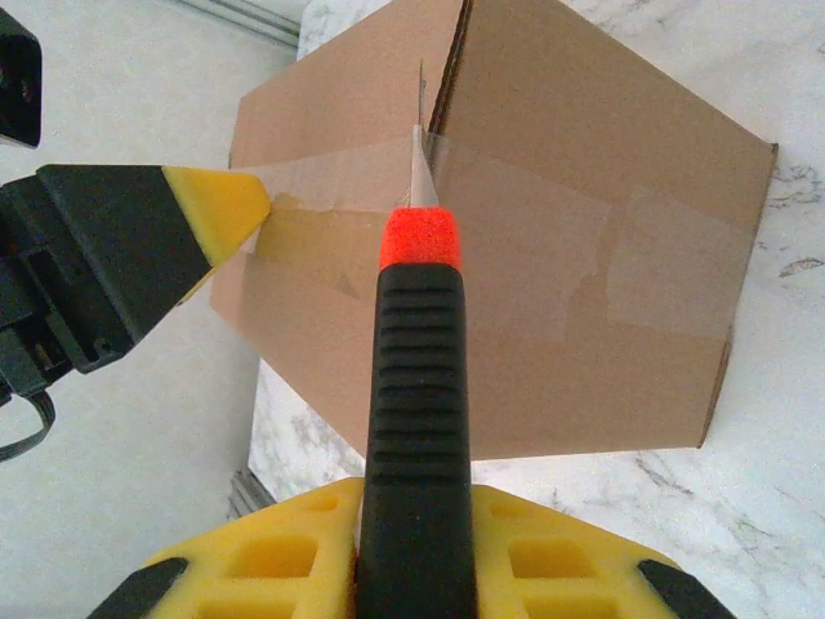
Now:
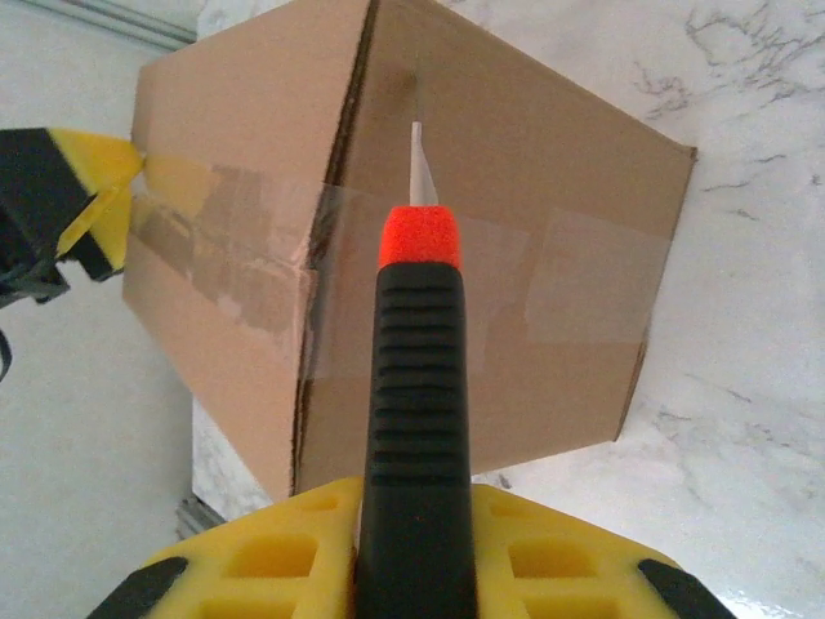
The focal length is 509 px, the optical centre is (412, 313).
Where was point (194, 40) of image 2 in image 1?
[296, 37]
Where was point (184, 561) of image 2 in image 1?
on the gripper
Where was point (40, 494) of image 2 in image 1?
[115, 448]
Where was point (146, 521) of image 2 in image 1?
[203, 486]
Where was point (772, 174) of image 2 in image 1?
out of view
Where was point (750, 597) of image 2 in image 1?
out of view
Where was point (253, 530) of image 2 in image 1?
on the gripper
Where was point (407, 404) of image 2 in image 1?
on the gripper
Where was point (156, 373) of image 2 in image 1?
[227, 349]
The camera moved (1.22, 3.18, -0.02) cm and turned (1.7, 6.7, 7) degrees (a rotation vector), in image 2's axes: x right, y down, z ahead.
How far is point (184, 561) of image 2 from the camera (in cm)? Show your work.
In image 1: it moves with the camera, so can't triangulate
Depth by eye: about 6.3 cm
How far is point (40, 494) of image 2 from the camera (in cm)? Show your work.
In image 1: (115, 448)
Lens distortion: small
With the camera's turn undone = (115, 448) rotated by (-1.7, -6.7, -7) degrees = (48, 518)
Parallax in y = 518 - 494 = 24 px
Pixels from centre = 518 - 313 = 205 px
Depth = (focal length * move down - pixels from centre * move ahead) / parallax = (509 * 3.18 - 205 * (-0.02)) / 24 = (1618.62 - (-4.1)) / 24 = 1622.72 / 24 = 67.6 cm
